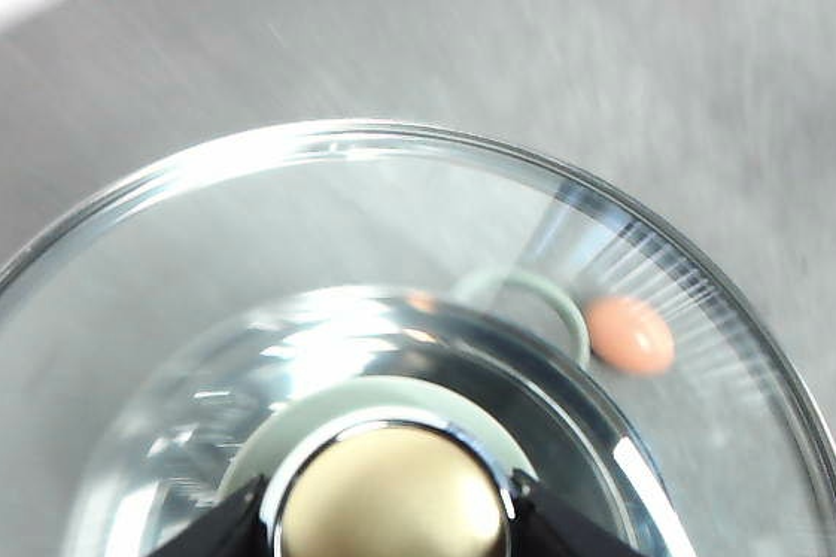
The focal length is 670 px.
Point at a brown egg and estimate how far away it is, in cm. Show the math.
Pixel: (632, 338)
Endpoints: (629, 297), (629, 373)
Span in pixels = 373 - 297 = 76 px
True span ~ 5.4 cm
Distance = focal length * true span / span in pixels = 670 * 5.4 / 76 = 47.6 cm
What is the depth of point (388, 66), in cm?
52.8
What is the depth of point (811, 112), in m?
0.549
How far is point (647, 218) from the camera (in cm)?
20.7
